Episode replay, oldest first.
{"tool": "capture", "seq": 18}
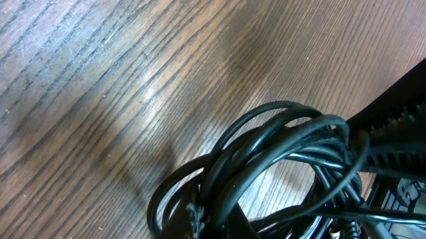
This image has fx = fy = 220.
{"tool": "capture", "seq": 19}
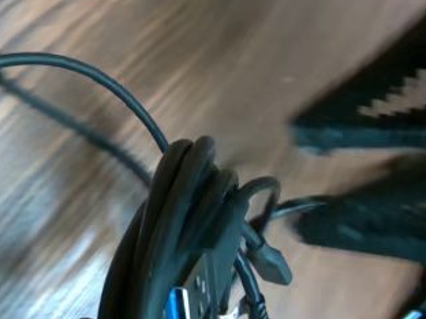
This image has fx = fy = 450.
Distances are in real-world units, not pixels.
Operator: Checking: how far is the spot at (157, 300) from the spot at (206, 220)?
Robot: About 2.7 centimetres.
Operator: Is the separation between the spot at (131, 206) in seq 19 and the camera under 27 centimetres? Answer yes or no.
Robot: Yes.
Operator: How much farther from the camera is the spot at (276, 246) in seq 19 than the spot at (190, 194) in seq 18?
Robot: 16.5 centimetres.
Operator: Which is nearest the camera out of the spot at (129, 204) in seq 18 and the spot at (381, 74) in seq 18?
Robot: The spot at (129, 204) in seq 18.
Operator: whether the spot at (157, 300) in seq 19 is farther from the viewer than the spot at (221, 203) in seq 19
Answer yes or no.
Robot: No.
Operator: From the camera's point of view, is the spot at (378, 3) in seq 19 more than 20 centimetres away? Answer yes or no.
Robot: Yes.
